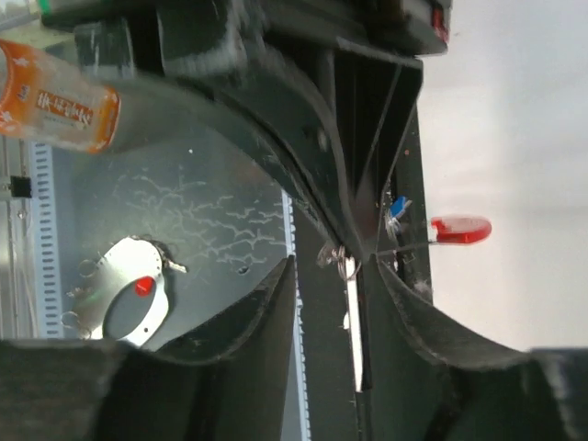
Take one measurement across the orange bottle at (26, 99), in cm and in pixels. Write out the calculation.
True size: about 9.2 cm
Opposite edges: (18, 137), (38, 50)
Size in the image = sqrt((38 - 18)^2 + (137 - 50)^2) = 89 px
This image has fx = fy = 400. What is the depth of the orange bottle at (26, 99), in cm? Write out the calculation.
Depth = focal length * true size / size in the image = 400 * 9.2 / 89 = 41.3 cm
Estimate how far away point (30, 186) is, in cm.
55.1
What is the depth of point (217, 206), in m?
0.489
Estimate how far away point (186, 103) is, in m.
0.098
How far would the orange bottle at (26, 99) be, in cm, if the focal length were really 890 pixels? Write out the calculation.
Depth = focal length * true size / size in the image = 890 * 9.2 / 89 = 92.0 cm
